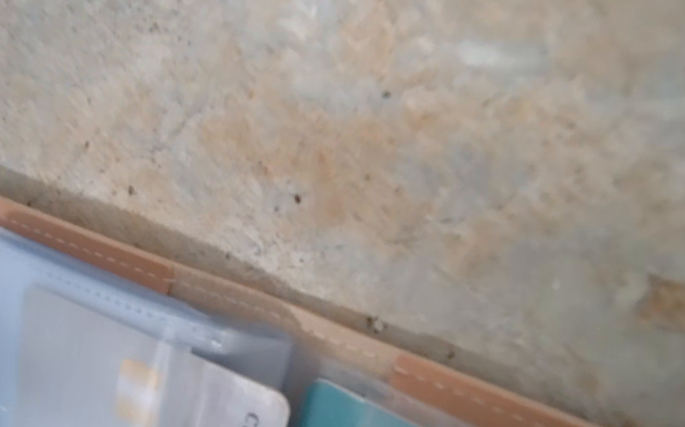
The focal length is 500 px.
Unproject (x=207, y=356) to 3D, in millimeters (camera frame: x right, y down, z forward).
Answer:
(-27, 27, 94)

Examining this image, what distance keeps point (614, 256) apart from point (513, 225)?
1.5 cm

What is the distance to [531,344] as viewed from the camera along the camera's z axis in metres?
0.084

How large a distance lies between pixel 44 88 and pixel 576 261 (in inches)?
4.15

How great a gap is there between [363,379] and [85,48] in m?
0.081

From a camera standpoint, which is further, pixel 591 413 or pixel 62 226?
pixel 62 226

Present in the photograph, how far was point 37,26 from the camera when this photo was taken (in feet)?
0.339

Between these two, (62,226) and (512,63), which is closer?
(512,63)

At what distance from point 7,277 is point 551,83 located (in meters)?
0.110

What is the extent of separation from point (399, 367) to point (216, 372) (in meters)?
0.035

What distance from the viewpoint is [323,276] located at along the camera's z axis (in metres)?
0.092

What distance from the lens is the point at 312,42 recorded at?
0.090m

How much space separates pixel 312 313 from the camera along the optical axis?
0.092m

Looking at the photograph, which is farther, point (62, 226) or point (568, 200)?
point (62, 226)

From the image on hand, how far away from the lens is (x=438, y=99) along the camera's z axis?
8.6cm

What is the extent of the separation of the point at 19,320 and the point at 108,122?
1.78 inches

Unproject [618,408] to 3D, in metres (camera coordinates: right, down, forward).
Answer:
(0.043, 0.029, 0.082)

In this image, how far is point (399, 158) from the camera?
8.8 cm

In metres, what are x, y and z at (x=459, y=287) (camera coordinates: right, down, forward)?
(0.019, 0.012, 0.086)

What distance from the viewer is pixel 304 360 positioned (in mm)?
92

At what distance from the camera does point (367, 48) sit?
88mm
